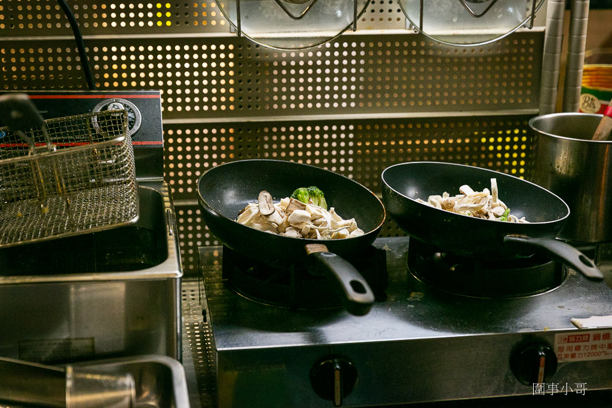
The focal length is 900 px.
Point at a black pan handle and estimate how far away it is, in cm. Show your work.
Pixel: (559, 253)
Edges: (508, 235), (603, 274)
Apparent size = √((603 - 508)² + (274 - 235)²) = 103 px
Real size ≈ 13.9 cm
Depth = focal length · real size / apparent size = 900 · 13.9 / 103 = 121.5 cm
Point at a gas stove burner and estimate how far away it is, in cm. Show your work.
Pixel: (298, 281)
Edges: (227, 281), (387, 279)
Apparent size = √((387 - 227)² + (281 - 279)²) = 160 px
Real size ≈ 23.9 cm
Depth = focal length · real size / apparent size = 900 · 23.9 / 160 = 134.4 cm
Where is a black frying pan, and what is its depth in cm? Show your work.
Pixel: (475, 227)
Edges: (383, 185), (600, 272)
Apparent size = √((600 - 383)² + (272 - 185)²) = 234 px
Real size ≈ 35.7 cm
Depth = focal length · real size / apparent size = 900 · 35.7 / 234 = 137.3 cm
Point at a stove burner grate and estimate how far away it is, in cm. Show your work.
Pixel: (483, 273)
Edges: (407, 264), (564, 281)
Apparent size = √((564 - 407)² + (281 - 264)²) = 158 px
Real size ≈ 24.0 cm
Depth = focal length · real size / apparent size = 900 · 24.0 / 158 = 136.7 cm
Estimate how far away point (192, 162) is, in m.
1.67
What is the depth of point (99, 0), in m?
1.56
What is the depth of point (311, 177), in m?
1.53
